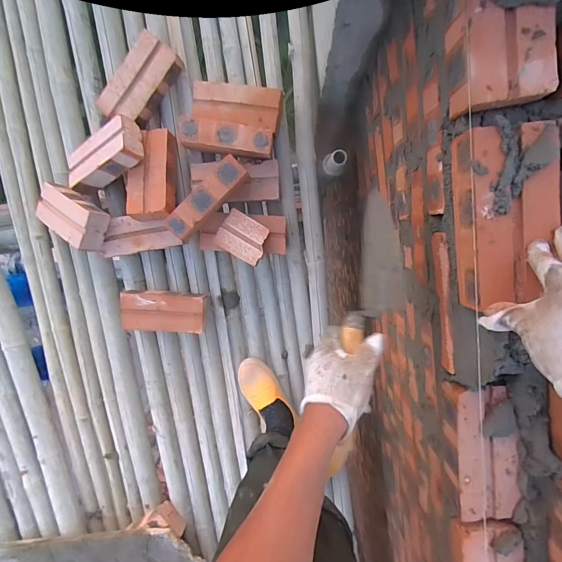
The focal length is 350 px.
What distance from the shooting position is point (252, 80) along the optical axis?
0.82 meters

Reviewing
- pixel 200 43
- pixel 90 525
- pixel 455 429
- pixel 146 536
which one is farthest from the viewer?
pixel 90 525

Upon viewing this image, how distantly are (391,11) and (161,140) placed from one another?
0.51 metres

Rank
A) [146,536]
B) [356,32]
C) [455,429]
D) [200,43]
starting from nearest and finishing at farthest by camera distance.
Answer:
[455,429] < [356,32] < [200,43] < [146,536]

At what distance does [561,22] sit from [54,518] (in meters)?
1.48

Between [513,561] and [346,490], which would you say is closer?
[513,561]

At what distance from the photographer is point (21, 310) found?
953 millimetres

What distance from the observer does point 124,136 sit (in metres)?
0.71

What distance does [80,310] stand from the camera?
36.78 inches

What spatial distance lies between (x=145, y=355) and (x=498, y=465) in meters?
0.80

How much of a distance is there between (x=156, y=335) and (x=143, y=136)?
48.9 cm

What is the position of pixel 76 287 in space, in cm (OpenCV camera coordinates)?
(-54.2, 1.7, 92.1)

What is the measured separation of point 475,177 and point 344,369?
0.829ft

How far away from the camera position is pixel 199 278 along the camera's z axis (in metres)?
0.89

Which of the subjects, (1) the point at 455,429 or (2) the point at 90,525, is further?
(2) the point at 90,525

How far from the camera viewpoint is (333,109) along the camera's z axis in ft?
3.22

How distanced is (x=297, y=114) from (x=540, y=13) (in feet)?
1.78

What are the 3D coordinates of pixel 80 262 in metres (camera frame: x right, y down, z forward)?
(-0.521, -0.049, 0.902)

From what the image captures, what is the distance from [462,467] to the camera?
498mm

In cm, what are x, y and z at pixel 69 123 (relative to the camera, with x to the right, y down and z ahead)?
(-50.1, -37.4, 82.2)

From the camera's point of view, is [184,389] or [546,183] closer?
[546,183]

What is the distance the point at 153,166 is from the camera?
75.8 cm

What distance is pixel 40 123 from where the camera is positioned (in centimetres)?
83.7
